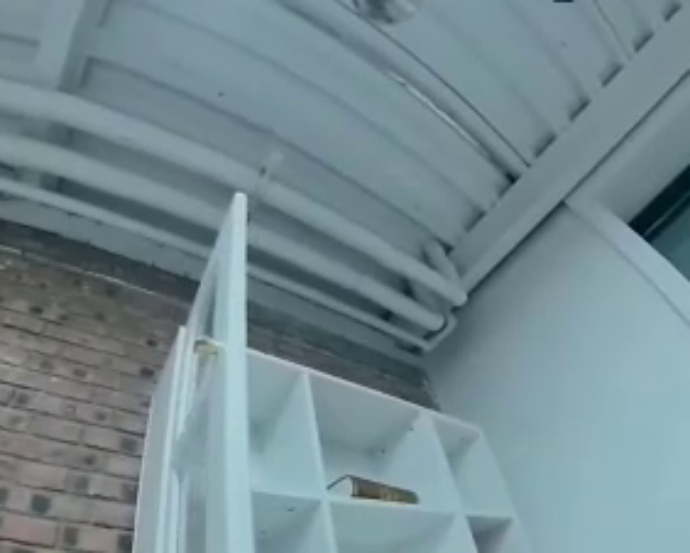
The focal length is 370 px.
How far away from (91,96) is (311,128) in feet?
2.71

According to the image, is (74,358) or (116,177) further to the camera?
(116,177)

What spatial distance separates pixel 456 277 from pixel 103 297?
4.586 feet

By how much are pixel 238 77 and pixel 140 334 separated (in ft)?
3.21

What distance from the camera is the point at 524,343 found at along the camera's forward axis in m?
1.47

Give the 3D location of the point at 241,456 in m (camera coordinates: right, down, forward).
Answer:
(-0.071, 0.119, 0.223)

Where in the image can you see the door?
(223, 431)

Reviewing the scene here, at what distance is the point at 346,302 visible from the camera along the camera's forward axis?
1.57 m

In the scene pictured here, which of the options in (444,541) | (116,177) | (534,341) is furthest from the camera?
(534,341)

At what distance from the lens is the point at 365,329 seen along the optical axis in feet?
6.05

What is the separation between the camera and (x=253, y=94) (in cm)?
139.3

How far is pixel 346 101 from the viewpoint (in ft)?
4.88

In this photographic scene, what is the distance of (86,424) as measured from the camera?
2.215 feet

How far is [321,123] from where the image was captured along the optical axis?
4.958ft

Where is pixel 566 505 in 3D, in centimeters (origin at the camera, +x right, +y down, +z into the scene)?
(77.5, 69.9, 98.3)

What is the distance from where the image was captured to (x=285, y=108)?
1.45 m

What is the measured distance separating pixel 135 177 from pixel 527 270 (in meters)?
1.56

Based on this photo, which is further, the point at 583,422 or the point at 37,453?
the point at 583,422
